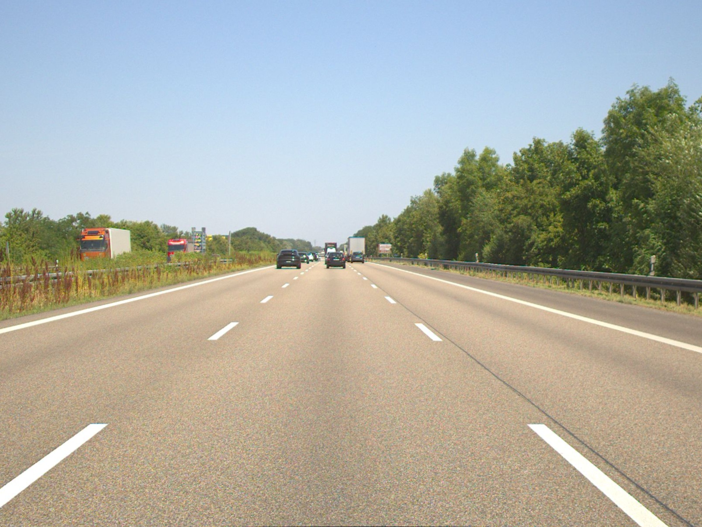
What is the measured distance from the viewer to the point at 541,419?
45.4ft

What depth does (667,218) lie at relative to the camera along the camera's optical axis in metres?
49.9

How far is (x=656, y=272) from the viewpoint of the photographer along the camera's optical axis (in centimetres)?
4952

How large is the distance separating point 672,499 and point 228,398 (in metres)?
6.88

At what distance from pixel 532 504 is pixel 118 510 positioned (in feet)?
8.20

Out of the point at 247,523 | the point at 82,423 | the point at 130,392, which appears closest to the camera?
the point at 247,523

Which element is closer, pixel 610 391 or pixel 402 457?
pixel 402 457

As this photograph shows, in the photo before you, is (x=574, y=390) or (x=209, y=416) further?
(x=574, y=390)

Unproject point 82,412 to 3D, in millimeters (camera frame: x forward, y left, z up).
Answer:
(14177, 2530, -1389)

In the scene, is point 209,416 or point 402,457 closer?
point 402,457

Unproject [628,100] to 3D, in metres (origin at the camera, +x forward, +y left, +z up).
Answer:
(56.66, -10.44, 6.08)

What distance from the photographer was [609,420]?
13.8 meters

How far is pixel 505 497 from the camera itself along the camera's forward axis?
9.42m

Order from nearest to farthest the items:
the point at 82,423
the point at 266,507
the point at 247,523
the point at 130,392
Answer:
the point at 247,523 → the point at 266,507 → the point at 82,423 → the point at 130,392

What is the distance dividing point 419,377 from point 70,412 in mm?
5506

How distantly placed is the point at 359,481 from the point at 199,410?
4514 millimetres

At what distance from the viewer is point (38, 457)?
36.5 ft

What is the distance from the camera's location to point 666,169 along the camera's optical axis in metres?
53.6

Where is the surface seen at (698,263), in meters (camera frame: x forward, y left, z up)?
(46.74, -10.81, 0.00)

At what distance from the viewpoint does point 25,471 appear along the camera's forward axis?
10.3 meters

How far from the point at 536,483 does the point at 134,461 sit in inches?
116

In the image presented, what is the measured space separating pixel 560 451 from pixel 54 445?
3950 mm

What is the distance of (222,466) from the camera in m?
10.8
